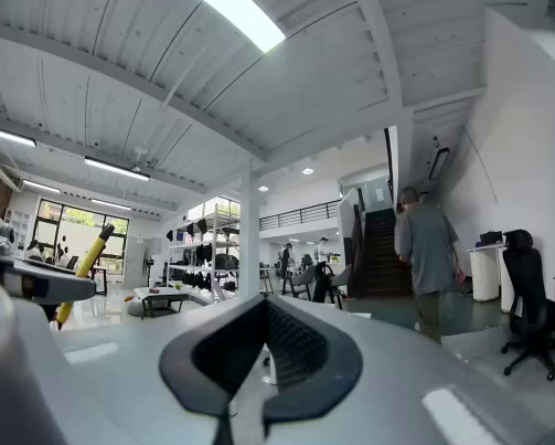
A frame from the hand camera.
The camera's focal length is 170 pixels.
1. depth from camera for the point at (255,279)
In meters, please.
2.443
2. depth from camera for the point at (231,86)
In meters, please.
1.393
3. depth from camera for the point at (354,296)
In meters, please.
3.337
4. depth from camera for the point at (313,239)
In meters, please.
7.271
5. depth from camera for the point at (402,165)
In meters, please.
2.505
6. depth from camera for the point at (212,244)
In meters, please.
2.243
